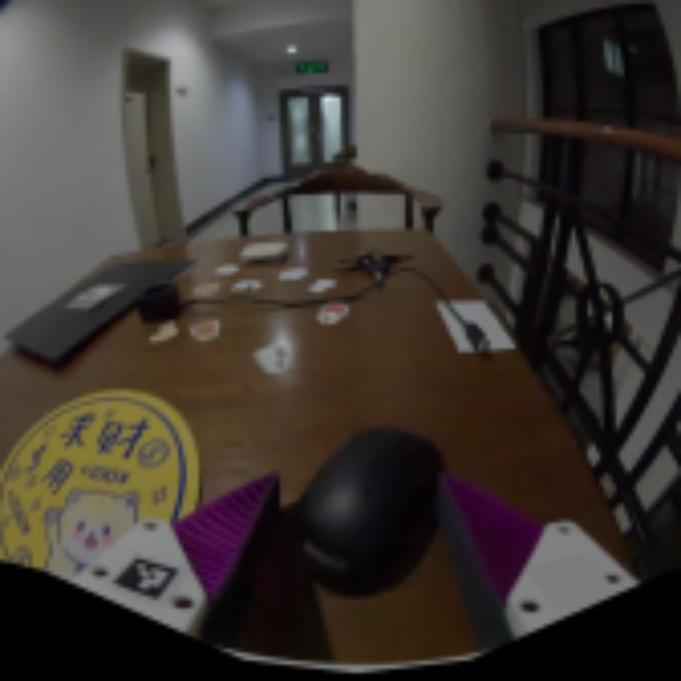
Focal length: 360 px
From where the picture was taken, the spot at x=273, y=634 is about 12.4 centimeters away.
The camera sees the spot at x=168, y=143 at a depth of 293.9 centimeters.
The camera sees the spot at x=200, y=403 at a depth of 27.0 centimeters.
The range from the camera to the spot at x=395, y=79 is 120.8 centimeters.
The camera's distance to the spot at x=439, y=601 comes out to 13.5 centimeters.
